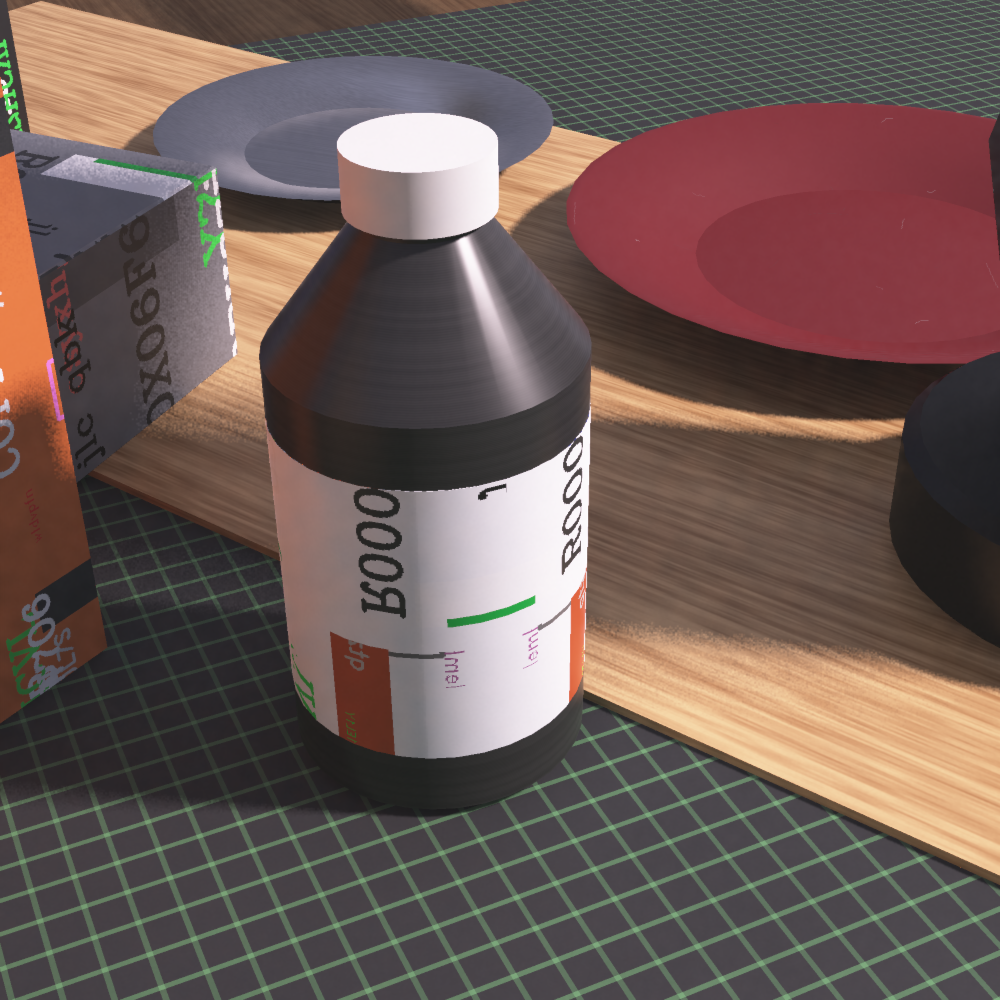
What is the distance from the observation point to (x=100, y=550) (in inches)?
17.12

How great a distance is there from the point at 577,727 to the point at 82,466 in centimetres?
17.6

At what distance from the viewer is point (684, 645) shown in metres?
0.394

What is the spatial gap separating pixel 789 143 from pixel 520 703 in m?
0.362

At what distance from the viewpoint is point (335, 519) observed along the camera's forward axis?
31.1 cm

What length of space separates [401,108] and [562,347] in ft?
1.359

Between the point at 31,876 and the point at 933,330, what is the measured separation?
0.330 metres

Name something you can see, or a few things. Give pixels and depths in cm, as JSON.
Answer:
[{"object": "plate", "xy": [321, 100], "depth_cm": 69.8}]

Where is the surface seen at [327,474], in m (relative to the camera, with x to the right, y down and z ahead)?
(-0.033, -0.005, 0.307)

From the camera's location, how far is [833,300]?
54.0cm

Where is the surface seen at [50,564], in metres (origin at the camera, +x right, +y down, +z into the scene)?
(-0.105, 0.015, 0.373)

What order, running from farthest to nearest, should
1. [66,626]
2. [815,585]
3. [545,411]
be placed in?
1. [815,585]
2. [66,626]
3. [545,411]

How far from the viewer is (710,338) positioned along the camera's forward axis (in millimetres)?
527

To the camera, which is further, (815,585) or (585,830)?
(815,585)

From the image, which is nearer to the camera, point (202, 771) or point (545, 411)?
point (545, 411)

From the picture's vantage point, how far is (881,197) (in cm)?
61.1

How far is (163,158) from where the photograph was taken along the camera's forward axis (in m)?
0.489

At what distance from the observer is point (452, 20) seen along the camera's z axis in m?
0.821
